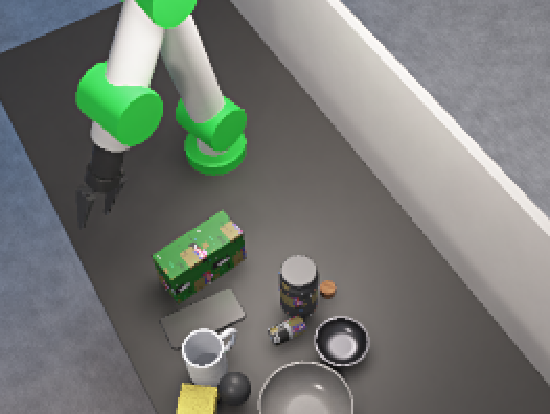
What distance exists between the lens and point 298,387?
1278 millimetres

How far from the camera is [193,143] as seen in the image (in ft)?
5.111

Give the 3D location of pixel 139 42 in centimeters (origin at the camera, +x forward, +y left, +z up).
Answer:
(115.8, 20.9, 24.9)

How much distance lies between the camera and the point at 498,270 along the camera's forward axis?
4.600 ft

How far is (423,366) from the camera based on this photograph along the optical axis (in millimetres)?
1300

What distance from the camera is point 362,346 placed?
1312 millimetres

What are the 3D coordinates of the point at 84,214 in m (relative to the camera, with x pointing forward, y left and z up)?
(1.330, 0.341, -0.014)

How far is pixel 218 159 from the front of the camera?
5.020 feet

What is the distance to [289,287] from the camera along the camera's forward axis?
4.180 ft

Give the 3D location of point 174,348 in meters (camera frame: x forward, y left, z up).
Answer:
(1.324, 0.180, -0.252)

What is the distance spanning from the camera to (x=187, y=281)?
134.6 centimetres

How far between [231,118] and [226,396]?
0.531 m

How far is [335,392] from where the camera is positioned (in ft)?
4.140
